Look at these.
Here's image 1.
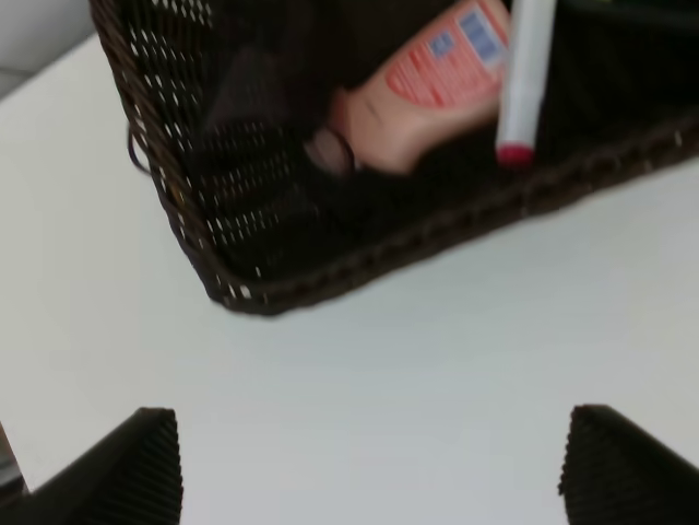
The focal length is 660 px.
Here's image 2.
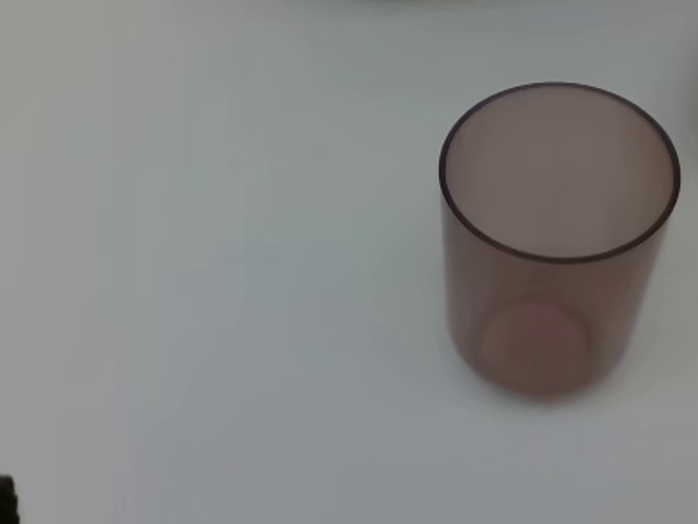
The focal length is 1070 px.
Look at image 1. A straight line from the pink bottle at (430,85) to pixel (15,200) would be 293 mm long.
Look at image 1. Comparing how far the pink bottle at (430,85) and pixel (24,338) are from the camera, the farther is pixel (24,338).
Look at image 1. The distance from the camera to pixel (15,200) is 435 mm.
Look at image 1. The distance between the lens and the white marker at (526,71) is 262 mm.
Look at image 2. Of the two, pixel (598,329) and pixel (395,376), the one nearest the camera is pixel (598,329).
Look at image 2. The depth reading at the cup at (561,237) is 341 mm.
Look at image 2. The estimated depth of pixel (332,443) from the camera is 354 mm.
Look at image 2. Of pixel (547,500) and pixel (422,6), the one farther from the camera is pixel (422,6).
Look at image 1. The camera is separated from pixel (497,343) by 349 mm.
